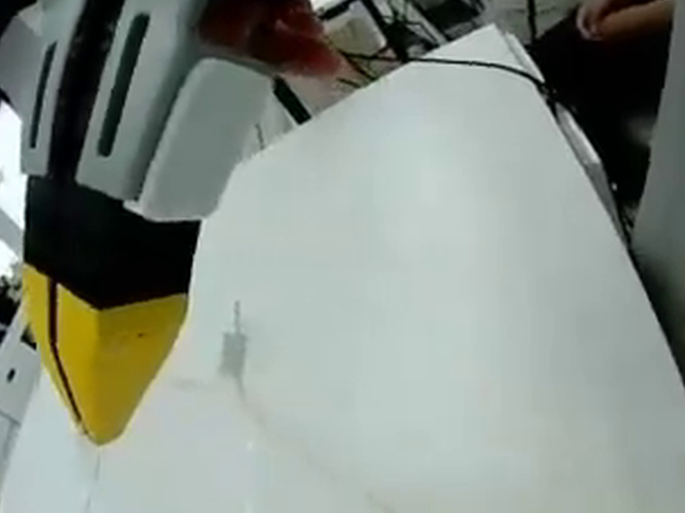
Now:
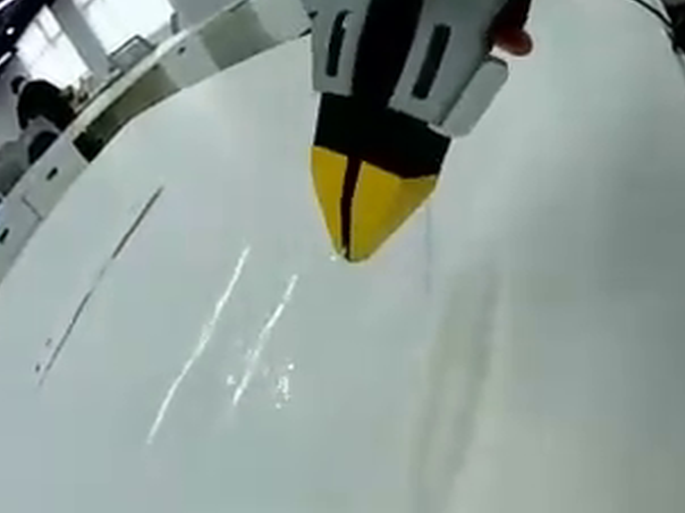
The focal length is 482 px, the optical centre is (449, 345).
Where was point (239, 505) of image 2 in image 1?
out of view
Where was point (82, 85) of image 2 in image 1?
[14, 272]
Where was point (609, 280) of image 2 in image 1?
[556, 439]
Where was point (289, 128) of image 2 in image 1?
[211, 319]
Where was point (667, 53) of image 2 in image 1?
[548, 120]
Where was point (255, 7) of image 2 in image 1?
hidden
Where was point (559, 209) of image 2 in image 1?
[488, 369]
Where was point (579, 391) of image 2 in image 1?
out of view
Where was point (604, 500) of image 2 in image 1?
out of view
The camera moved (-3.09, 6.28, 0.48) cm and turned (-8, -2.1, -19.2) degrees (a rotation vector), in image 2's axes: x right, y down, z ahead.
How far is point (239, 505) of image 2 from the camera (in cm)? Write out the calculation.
Match in image 1: out of view, so can't triangulate
Depth by eye ~ 21.8 cm
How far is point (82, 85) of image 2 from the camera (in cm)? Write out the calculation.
Match in image 1: (14, 272)
Lens distortion: too large to triangulate
Depth by eye ~ 345.2 cm
